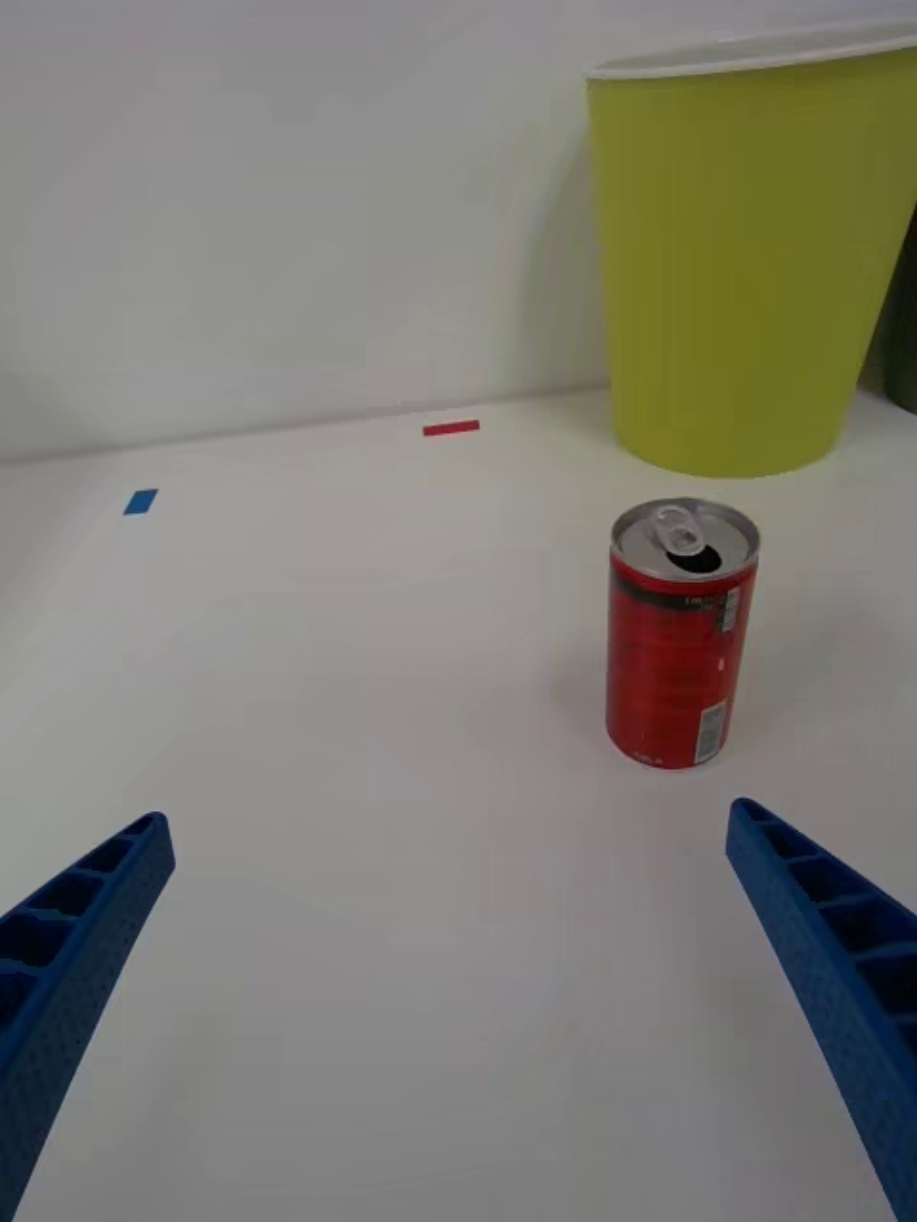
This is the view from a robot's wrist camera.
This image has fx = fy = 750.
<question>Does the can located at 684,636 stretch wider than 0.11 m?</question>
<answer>no</answer>
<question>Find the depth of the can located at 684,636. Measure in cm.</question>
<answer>From the lens, the can located at 684,636 is about 26.6 cm away.</answer>
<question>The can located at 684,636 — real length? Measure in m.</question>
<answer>The estimate for the length of the can located at 684,636 is 0.109 m.</answer>
